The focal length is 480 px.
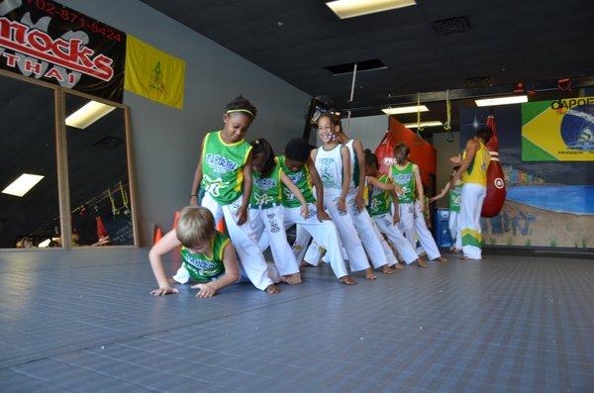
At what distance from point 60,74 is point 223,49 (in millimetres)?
3608

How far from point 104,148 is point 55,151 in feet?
2.48

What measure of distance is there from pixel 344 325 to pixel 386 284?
155 cm

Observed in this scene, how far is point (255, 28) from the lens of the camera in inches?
322

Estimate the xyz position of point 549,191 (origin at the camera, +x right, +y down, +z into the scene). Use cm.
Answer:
(458, -9, 876)

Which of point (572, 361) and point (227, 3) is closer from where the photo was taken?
point (572, 361)

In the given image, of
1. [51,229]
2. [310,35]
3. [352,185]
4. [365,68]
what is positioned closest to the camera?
[352,185]

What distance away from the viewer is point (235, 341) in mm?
1703

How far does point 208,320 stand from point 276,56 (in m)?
8.22

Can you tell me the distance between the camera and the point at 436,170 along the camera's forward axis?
16.9m

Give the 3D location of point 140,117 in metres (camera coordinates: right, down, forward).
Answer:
(-2.39, -1.21, 7.36)

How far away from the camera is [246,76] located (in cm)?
976

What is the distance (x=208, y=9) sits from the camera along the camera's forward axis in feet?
24.8

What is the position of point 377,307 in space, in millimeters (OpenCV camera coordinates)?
(419, 576, 2512)

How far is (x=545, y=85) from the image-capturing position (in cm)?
724

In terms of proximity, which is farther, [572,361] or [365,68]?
[365,68]

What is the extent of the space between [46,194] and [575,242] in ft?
28.1

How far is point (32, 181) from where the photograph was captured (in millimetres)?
5789

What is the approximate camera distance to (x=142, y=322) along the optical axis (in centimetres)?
194

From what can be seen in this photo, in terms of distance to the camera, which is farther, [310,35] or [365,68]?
[365,68]

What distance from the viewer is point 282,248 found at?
135 inches

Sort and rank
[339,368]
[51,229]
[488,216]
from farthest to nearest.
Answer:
[488,216] → [51,229] → [339,368]

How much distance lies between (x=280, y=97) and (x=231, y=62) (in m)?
1.97
